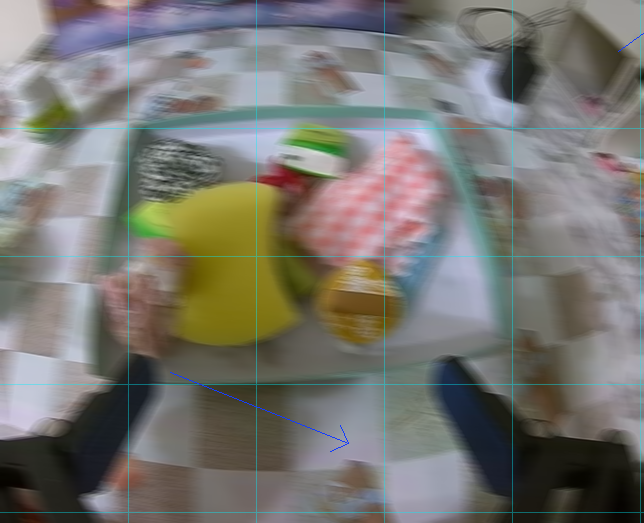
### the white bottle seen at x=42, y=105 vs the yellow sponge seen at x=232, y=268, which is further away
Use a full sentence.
Between the white bottle seen at x=42, y=105 and the yellow sponge seen at x=232, y=268, the object deeper in the scene is the white bottle.

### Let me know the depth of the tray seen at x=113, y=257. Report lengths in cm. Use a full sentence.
Along the camera's viewing axis, the tray seen at x=113, y=257 is 22.0 centimeters out.

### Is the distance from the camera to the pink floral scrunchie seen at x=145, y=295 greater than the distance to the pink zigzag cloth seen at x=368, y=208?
No.

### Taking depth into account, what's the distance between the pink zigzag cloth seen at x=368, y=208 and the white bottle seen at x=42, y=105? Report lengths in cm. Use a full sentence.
The actual distance between the pink zigzag cloth seen at x=368, y=208 and the white bottle seen at x=42, y=105 is close to 34.8 centimeters.

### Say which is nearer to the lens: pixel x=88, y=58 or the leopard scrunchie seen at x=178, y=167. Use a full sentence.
Depth-wise, of pixel x=88, y=58 and the leopard scrunchie seen at x=178, y=167, the nearer is the leopard scrunchie seen at x=178, y=167.

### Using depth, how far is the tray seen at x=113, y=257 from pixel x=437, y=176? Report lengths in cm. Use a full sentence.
From the tray seen at x=113, y=257 to pixel x=437, y=176 it is 25.1 centimeters.

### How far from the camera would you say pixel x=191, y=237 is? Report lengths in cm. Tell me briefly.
Pixel x=191, y=237 appears at a camera distance of 19.0 centimeters.

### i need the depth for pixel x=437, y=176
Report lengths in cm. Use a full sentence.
The estimated depth of pixel x=437, y=176 from the camera is 22.9 centimeters.

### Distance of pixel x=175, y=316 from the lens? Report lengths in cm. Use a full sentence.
The estimated depth of pixel x=175, y=316 from the camera is 19.0 centimeters.

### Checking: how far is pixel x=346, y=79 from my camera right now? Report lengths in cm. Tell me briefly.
Pixel x=346, y=79 has a depth from the camera of 35.2 centimeters.

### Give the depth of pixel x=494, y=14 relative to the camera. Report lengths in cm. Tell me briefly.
The depth at pixel x=494, y=14 is 43.8 centimeters.

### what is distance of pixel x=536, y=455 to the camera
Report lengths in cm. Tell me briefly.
The depth at pixel x=536, y=455 is 5.6 centimeters.

